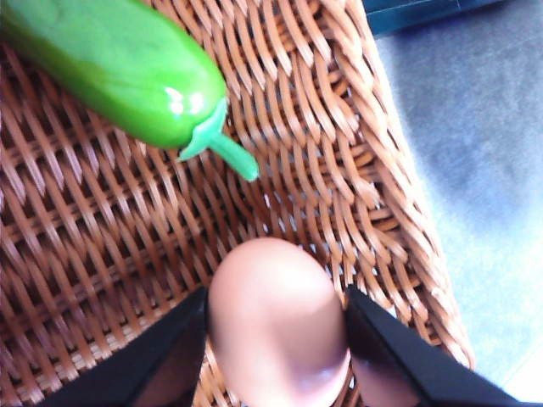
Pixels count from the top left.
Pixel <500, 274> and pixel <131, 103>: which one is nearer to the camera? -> Pixel <131, 103>
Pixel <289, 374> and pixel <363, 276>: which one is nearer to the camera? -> Pixel <289, 374>
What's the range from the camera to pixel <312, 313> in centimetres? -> 11.5 cm
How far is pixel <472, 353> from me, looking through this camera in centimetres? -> 12.9 cm
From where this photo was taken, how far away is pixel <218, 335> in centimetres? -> 11.7 cm
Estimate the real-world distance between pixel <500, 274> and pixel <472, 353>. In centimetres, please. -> 13.4 cm
